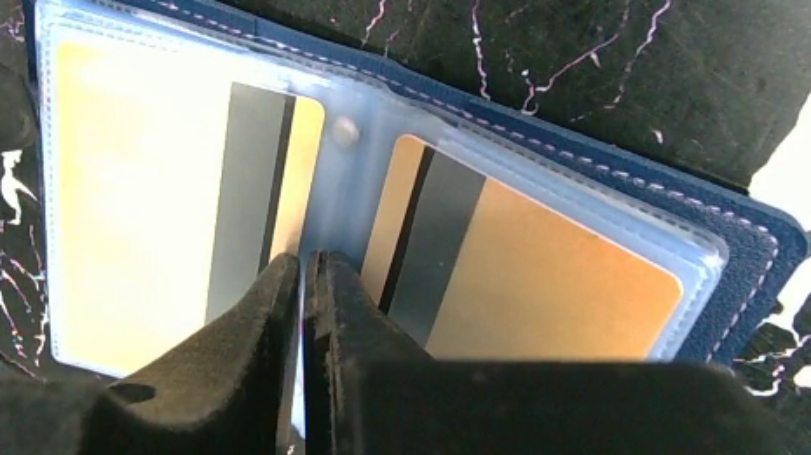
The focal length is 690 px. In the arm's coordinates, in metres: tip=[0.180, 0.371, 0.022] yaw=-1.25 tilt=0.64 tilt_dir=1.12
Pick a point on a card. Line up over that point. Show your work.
Card: at (178, 169)
Spot straight below the gripper: (304, 263)
Error right in the image ≈ -0.027 m
Error up in the image ≈ 0.020 m
Image right, in the arm's axes = (cos(yaw), sin(yaw)) = (cos(-1.25), sin(-1.25)) = (0.315, -0.949)
Image up, in the arm's axes = (-sin(yaw), cos(yaw)) = (0.949, 0.315)
Move = error right × image right + error up × image up = -0.027 × (0.315, -0.949) + 0.020 × (0.949, 0.315) = (0.010, 0.032) m
Goal = tip + move = (0.180, 0.371) + (0.010, 0.032) = (0.190, 0.403) m
Distance to move = √(0.010² + 0.032²) = 0.034 m
Lined up before the move (within 0.02 m)? 0.034 ≥ 0.02, so no
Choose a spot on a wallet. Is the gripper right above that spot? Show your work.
Wallet: at (218, 140)
Spot straight below the gripper: (304, 263)
Error right in the image ≈ -0.017 m
Error up in the image ≈ 0.028 m
Image right, in the arm's axes = (cos(yaw), sin(yaw)) = (cos(-1.25), sin(-1.25)) = (0.315, -0.949)
Image up, in the arm's axes = (-sin(yaw), cos(yaw)) = (0.949, 0.315)
Move = error right × image right + error up × image up = -0.017 × (0.315, -0.949) + 0.028 × (0.949, 0.315) = (0.021, 0.025) m
Goal = tip + move = (0.180, 0.371) + (0.021, 0.025) = (0.201, 0.396) m
Distance to move = √(0.021² + 0.025²) = 0.033 m
Lined up (within 0.02 m)? 0.033 ≥ 0.02, so no
